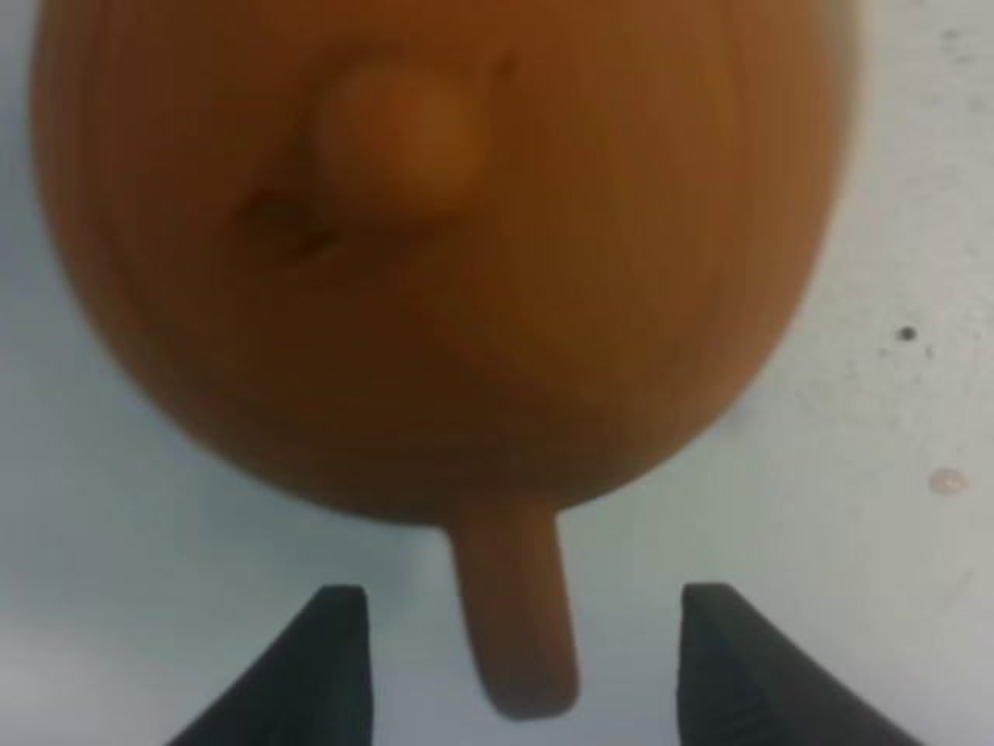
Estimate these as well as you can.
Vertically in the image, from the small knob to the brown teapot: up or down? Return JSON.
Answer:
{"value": "down"}
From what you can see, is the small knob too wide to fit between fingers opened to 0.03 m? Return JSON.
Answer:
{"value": false}
